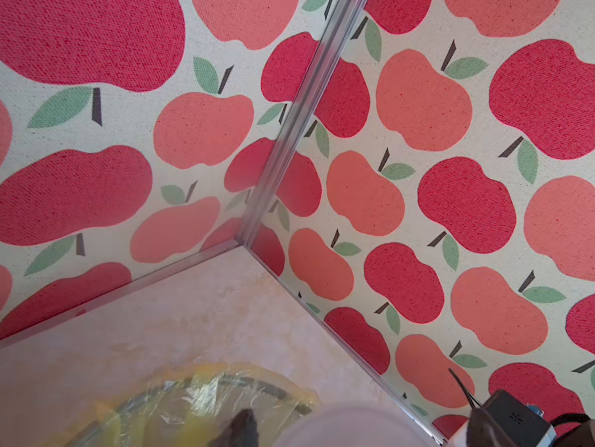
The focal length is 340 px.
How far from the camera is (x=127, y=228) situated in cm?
60.0

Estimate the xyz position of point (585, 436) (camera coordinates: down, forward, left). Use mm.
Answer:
(123, 174, -176)

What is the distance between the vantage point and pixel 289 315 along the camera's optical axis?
0.745 metres

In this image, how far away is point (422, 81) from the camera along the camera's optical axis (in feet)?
1.896

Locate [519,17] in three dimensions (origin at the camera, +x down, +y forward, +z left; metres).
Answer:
(-0.297, 0.471, -0.341)

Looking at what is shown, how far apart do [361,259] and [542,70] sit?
0.465 meters

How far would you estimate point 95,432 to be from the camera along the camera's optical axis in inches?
9.45

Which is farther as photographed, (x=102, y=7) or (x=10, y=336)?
(x=10, y=336)

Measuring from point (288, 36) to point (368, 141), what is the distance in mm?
221

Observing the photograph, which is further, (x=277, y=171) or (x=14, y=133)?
(x=277, y=171)

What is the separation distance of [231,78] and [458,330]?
60.2 cm

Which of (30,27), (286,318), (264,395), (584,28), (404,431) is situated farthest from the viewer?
(286,318)

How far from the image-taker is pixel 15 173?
0.427 metres

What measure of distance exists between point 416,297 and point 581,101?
17.15 inches

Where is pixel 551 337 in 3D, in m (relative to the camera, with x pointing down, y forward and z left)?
(0.196, 0.540, -0.466)

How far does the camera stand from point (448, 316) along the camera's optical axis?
2.124 feet

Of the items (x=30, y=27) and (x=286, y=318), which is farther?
(x=286, y=318)

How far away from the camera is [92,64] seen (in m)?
0.414

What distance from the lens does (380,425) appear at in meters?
0.085

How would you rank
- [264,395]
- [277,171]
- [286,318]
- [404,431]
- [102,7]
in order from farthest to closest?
[277,171]
[286,318]
[102,7]
[264,395]
[404,431]

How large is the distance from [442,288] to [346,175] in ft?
0.969

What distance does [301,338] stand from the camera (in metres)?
0.711

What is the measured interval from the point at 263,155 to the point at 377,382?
1.720 feet
